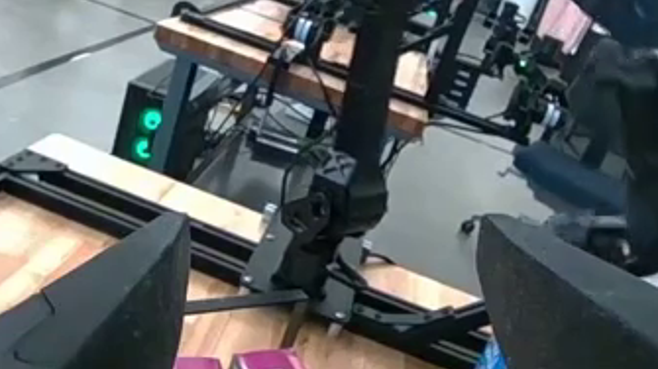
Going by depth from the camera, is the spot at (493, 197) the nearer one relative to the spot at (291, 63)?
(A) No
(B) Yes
A

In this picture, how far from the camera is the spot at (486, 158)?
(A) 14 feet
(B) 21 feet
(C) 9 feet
A

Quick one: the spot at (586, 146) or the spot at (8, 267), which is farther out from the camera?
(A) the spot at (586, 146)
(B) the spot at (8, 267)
A

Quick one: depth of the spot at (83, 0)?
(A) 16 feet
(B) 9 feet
A

